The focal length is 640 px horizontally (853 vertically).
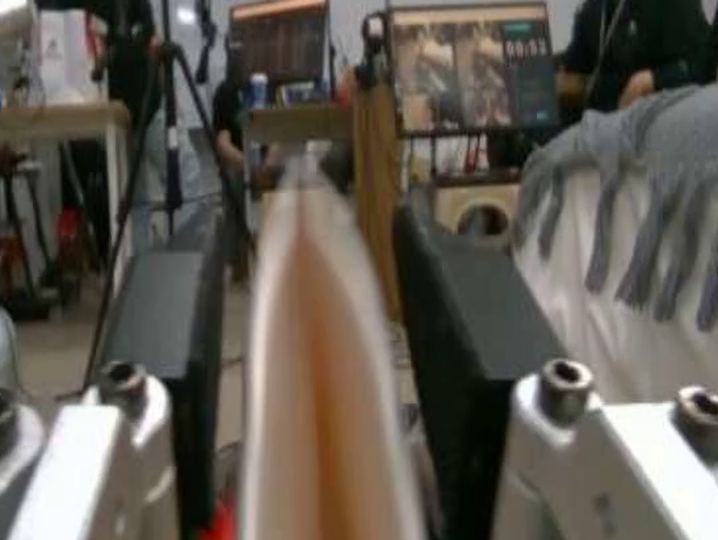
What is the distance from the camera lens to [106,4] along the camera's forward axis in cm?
211.0

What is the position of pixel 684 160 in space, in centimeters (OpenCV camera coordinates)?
(25.6, -6.7, 56.0)

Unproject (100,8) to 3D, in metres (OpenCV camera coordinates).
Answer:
(-0.902, -0.686, 2.111)

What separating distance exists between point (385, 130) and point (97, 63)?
1028 millimetres

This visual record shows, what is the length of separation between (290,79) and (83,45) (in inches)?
35.72

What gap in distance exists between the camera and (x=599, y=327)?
2.066 feet

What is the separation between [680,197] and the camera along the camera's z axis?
0.56 metres

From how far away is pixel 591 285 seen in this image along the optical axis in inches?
25.41

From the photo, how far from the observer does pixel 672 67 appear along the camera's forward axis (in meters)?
2.01

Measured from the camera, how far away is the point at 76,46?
2.08 metres

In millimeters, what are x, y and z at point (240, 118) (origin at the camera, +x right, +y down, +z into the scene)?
(-528, -503, 2789)

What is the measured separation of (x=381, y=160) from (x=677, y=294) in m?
1.87

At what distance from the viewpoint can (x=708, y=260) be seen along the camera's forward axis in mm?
523

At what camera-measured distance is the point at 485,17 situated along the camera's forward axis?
2099mm

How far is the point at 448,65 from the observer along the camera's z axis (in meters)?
2.06

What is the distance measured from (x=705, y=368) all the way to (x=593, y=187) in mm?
204
